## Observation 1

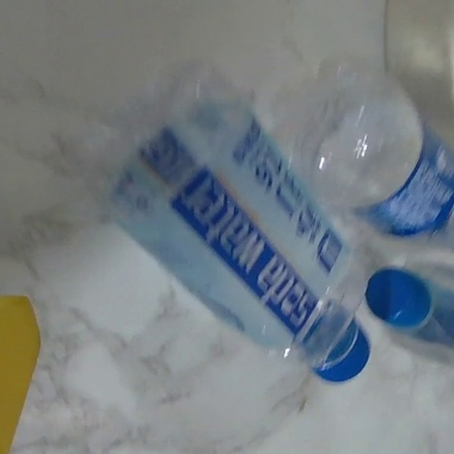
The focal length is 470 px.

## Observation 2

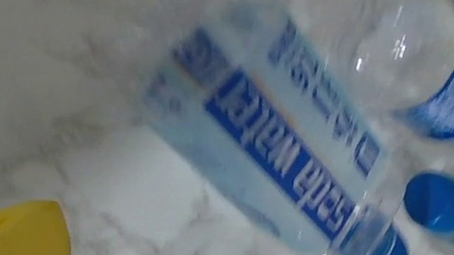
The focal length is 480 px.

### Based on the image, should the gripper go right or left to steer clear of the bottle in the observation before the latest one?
left

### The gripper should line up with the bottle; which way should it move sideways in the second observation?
right

